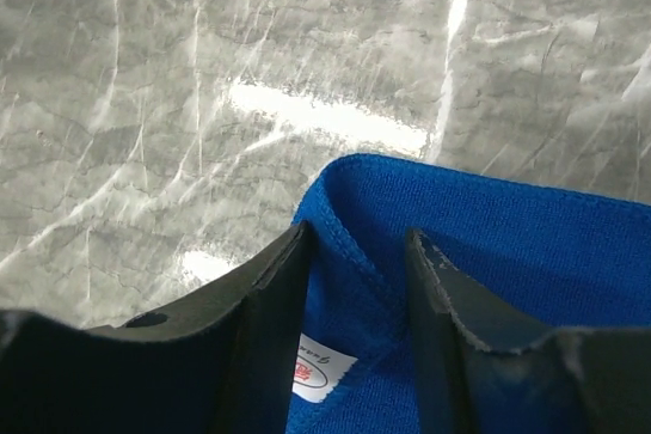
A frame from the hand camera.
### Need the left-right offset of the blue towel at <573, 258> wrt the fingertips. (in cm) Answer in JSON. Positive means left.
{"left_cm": -6.7}

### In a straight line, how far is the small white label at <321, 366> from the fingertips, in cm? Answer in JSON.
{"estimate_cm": 4.5}

